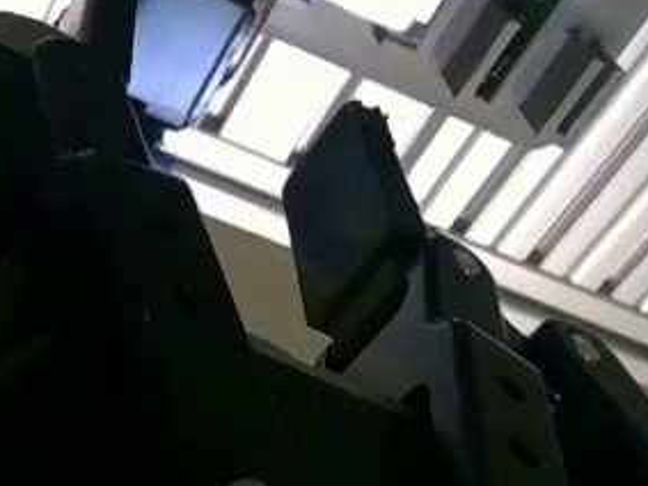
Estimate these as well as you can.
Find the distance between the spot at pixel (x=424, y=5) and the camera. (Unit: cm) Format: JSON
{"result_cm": 31.5}

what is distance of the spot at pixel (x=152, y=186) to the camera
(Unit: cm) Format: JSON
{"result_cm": 9.4}

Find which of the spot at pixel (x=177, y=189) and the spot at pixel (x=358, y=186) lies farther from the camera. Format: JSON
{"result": "spot at pixel (x=358, y=186)"}

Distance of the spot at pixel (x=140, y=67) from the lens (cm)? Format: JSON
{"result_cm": 17.0}

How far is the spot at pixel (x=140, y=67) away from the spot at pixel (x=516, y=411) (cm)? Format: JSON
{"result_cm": 10.4}

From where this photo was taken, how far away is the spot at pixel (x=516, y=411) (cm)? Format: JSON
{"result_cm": 9.6}

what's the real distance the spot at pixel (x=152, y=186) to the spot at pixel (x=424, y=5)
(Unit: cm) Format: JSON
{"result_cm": 24.0}

